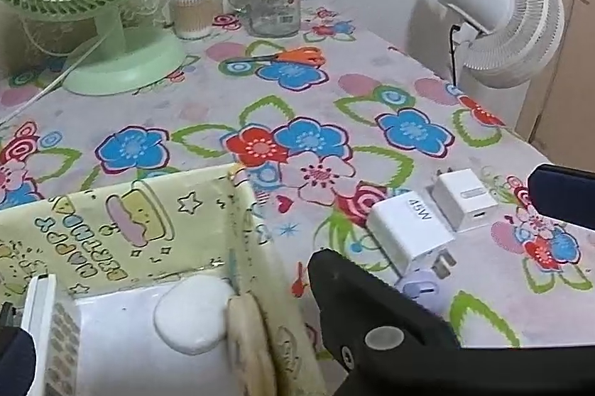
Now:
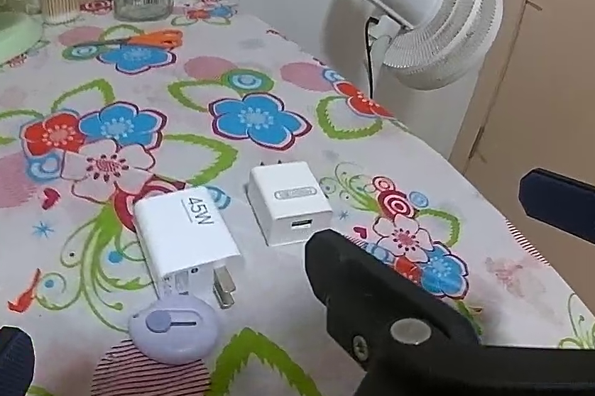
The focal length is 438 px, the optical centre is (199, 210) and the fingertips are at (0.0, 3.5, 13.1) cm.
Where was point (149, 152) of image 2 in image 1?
[347, 162]
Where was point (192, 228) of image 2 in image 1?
[419, 223]
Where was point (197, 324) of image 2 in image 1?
[434, 290]
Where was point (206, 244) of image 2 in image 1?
[433, 233]
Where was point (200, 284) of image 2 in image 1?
[427, 262]
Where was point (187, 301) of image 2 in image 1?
[425, 275]
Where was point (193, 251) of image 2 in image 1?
[426, 239]
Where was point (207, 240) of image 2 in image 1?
[432, 230]
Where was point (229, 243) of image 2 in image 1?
[446, 232]
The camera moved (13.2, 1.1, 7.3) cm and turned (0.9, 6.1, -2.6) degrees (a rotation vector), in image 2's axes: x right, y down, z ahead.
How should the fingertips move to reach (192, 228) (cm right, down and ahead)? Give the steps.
Same point in image 1: (419, 223)
Lens distortion: too large to triangulate
Estimated depth ≈ 23.2 cm
Right of the camera = (x - centre x) × depth / focal length = (192 - 199) × 23.2 / 438 = -0.4 cm
Down from the camera = (y - centre y) × depth / focal length = (228 - 210) × 23.2 / 438 = 1.0 cm
Offset = (right, down, depth) - fingertips = (-0.4, 1.0, 23.2) - (0.0, 3.5, 13.1) = (-0.4, -2.5, 10.1) cm
Would the fingertips close on that exact spot? no
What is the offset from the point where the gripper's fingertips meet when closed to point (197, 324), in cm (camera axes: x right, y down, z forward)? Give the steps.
Same point in image 1: (434, 290)
Lens distortion: too large to triangulate
Estimated depth ≈ 21.0 cm
Right of the camera = (x - centre x) × depth / focal length = (197 - 199) × 21.0 / 438 = -0.1 cm
Down from the camera = (y - centre y) × depth / focal length = (324 - 210) × 21.0 / 438 = 5.5 cm
Offset = (right, down, depth) - fingertips = (-0.1, 5.5, 21.0) - (0.0, 3.5, 13.1) = (-0.1, 2.0, 7.9) cm
Would the fingertips close on that exact spot? no
